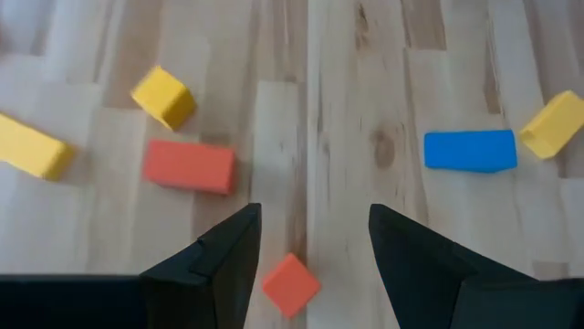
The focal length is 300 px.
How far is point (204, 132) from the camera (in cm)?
24.4
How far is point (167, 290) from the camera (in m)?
0.040
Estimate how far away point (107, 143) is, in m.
0.236
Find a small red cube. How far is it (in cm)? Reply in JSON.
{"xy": [291, 283], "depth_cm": 19.3}
